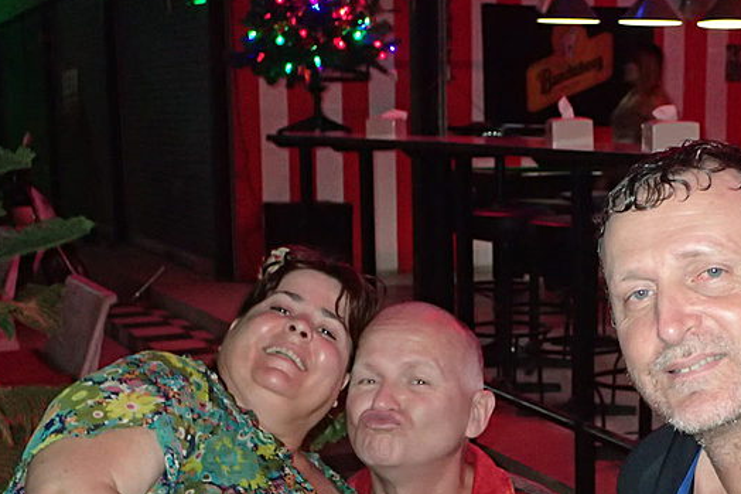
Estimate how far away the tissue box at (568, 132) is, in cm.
433.0
